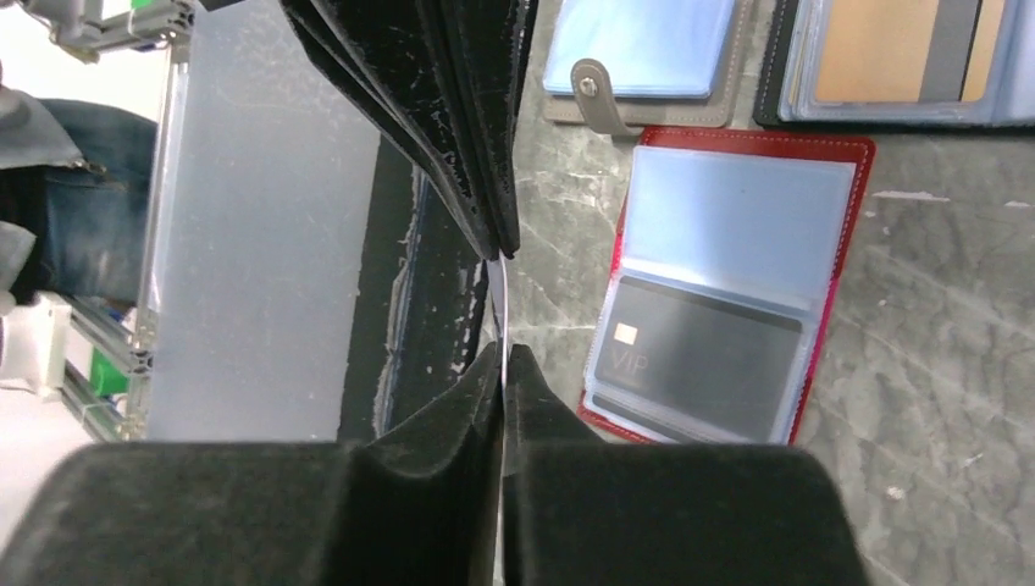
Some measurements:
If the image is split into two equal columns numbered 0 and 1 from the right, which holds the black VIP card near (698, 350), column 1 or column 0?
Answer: column 0
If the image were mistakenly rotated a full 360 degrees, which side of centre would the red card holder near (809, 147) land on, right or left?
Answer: right
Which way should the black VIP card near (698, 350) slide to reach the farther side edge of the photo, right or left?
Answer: left
